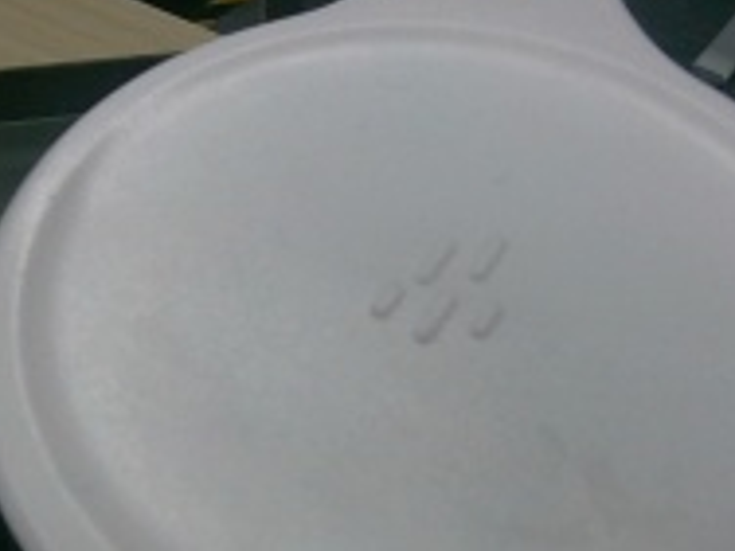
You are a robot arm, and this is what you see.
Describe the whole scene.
A pale, rounded object with a raised rim fills most of the view, with a small cluster of slanted raised marks near its middle. Part of it extends past the rim at the top. Dark areas and a light tan surface show around its edges.
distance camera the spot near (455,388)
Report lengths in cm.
7.1
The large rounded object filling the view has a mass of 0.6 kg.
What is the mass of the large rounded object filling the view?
Its mass is 0.6 kg.
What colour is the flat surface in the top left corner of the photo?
It is a light tan, wood-like colour.
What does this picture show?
It shows a blurry close-up of a pale, round, rimmed surface with a few short raised marks on it.
